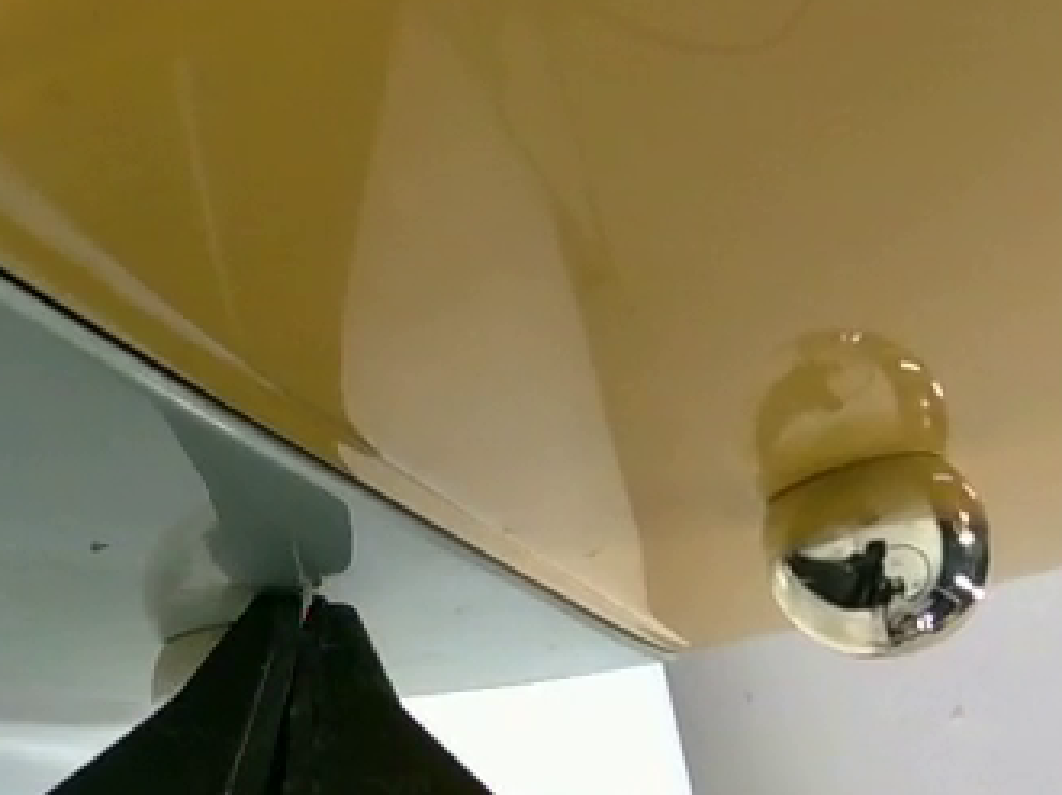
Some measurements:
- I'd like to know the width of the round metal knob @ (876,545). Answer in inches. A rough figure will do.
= 1
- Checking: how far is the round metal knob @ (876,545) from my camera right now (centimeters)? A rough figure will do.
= 13
